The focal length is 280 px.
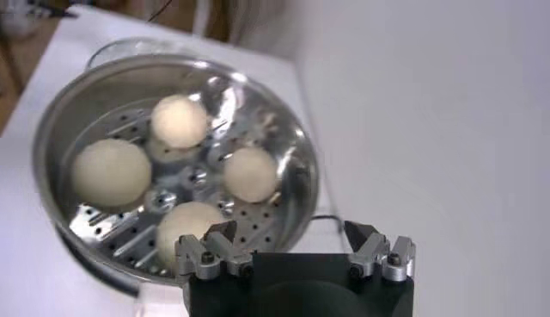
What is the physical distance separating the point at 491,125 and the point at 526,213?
10.9 centimetres

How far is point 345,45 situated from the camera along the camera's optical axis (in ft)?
2.18

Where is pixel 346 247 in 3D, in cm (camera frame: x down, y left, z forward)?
(17.9, -14.0, 57.5)

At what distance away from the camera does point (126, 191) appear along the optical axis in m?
0.30

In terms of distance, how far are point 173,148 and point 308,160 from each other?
185 millimetres

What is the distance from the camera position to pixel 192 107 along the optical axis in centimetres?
37.5

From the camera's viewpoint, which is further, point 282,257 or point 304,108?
point 304,108

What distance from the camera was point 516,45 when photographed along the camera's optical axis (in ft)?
1.10

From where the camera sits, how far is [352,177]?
22.87 inches

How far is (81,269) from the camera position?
1.251 feet

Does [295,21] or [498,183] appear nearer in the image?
[498,183]

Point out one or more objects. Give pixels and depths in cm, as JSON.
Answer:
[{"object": "basket", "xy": [293, 164], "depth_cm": 38.6}]

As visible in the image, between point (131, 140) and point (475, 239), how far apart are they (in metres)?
0.45

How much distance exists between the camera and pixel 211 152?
40.3cm

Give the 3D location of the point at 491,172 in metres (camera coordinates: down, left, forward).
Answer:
(0.016, -0.260, 0.340)

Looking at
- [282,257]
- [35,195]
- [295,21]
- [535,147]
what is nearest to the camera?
[282,257]

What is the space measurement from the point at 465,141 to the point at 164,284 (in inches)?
15.54

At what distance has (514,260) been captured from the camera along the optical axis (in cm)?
30.8
